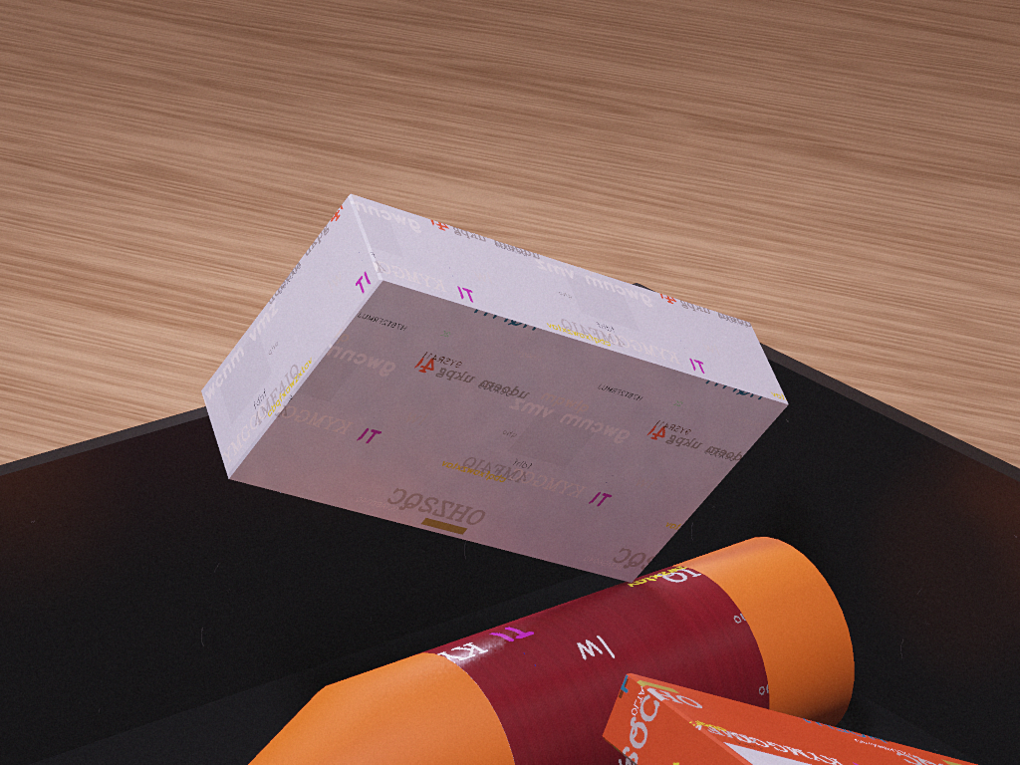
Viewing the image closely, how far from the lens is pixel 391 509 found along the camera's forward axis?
1.16 m

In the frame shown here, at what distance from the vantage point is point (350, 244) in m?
1.10

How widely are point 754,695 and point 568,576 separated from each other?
19.3 centimetres

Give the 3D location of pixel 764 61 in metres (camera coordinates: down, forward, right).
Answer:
(-0.185, 1.998, 0.147)

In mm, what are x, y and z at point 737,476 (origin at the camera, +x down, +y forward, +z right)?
(36, 1336, 88)

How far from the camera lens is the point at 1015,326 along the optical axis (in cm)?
164.1

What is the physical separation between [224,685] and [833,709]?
0.755 ft

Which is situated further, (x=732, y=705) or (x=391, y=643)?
(x=391, y=643)

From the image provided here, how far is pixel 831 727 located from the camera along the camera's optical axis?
3.311ft

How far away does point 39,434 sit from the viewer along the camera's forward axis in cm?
152.2

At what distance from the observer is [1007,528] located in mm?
1216

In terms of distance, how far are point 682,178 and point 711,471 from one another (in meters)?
0.64

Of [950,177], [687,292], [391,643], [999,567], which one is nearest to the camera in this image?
[999,567]

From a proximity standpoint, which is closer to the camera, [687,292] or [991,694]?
[991,694]

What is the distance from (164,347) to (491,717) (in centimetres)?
50.1

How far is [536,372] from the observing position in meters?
1.14

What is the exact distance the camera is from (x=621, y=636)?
46.96 inches
